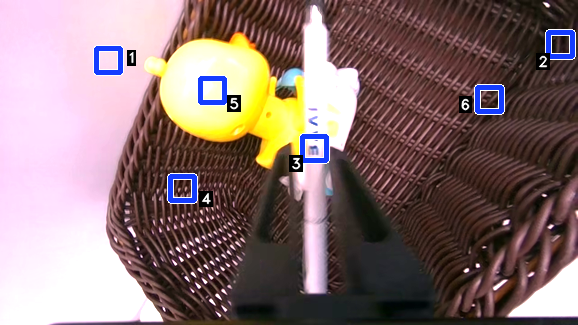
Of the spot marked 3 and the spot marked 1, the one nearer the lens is the spot marked 3.
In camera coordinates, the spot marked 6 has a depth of 0.178 metres.
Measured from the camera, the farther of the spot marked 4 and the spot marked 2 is the spot marked 4.
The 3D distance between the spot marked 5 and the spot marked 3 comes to 0.057 metres.
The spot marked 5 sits 0.136 metres from the camera.
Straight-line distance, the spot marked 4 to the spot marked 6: 0.221 metres.
